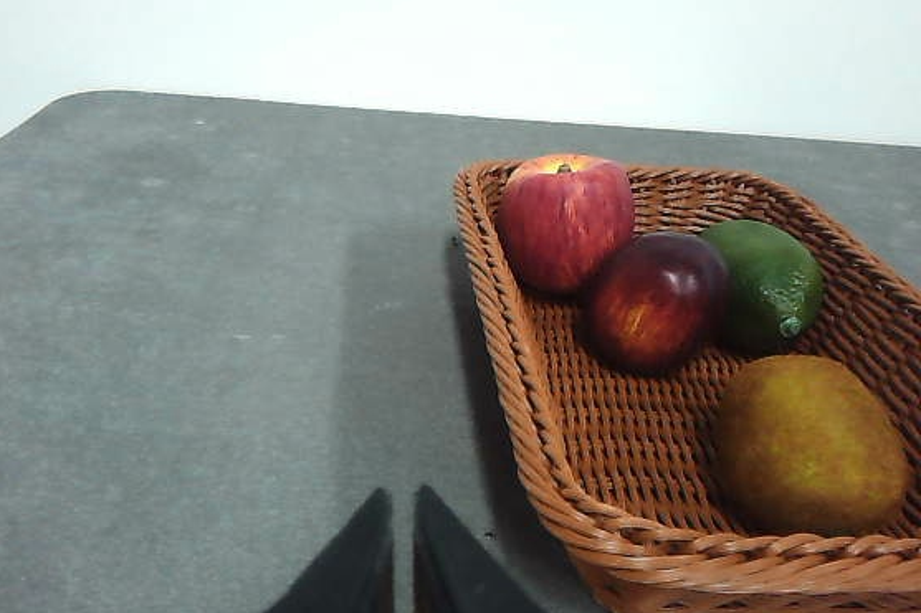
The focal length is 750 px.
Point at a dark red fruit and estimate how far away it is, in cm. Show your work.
Pixel: (653, 299)
Opposite edges: (599, 352), (716, 250)
Span in pixels = √((716 - 599)² + (352 - 250)²) = 155 px
Real span ≈ 6.8 cm
Distance from the camera = focal length · real span / span in pixels = 750 · 6.8 / 155 = 32.9 cm
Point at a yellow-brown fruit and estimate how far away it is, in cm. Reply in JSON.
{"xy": [811, 445], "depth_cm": 24.9}
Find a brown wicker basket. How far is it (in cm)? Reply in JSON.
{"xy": [531, 365], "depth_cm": 25.5}
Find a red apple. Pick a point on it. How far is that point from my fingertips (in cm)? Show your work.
Where the fingertips would meet: at (410, 509), depth ≈ 12.3 cm
Red apple: at (566, 222), depth ≈ 36.5 cm
Forward = object depth - fingertip depth = 36.5 - 12.3 = 24.2 cm
Right of the fingertips ≈ 7.8 cm
Down from the fingertips ≈ -8.2 cm
Total distance = √(forward² + right² + down²) = √(24.2² + 7.8² + (-8.2)²) = 26.7 cm
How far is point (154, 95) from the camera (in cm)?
69.3
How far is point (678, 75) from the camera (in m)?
0.696
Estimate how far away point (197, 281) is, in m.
0.409
